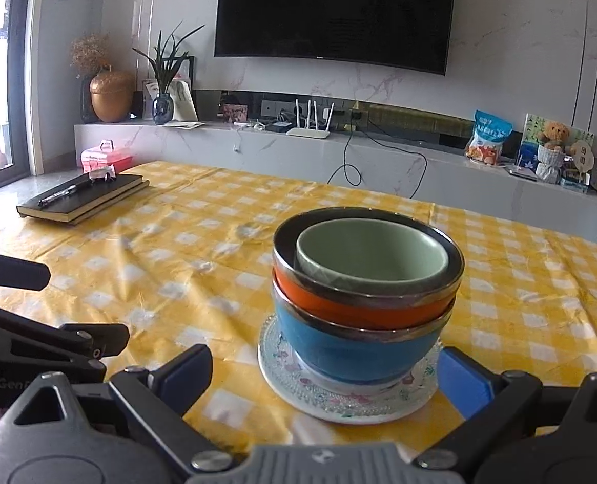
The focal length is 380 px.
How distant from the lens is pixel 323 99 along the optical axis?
1907 millimetres

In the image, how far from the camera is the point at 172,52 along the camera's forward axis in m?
1.967

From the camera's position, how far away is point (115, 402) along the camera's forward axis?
0.078 m

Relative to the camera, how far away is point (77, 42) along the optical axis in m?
1.947

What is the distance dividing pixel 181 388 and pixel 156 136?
2170mm

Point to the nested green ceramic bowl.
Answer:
[373, 254]

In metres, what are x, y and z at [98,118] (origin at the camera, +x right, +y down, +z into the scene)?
(-1.332, -0.824, 2.211)

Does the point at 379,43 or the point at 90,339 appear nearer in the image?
the point at 90,339

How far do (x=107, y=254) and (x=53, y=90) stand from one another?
245.4 centimetres

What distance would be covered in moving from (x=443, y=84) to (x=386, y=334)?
179.8 centimetres

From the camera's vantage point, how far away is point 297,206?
63.1 centimetres

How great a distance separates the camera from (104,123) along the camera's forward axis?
217.3 cm

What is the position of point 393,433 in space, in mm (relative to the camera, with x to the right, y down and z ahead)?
(64, 132, 235)

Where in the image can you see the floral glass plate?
[332, 401]

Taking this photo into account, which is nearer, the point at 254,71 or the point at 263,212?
the point at 263,212

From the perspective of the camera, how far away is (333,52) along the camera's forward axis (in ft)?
5.591

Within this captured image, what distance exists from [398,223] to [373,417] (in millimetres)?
141

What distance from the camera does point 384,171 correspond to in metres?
1.689

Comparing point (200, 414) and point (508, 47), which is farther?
point (508, 47)
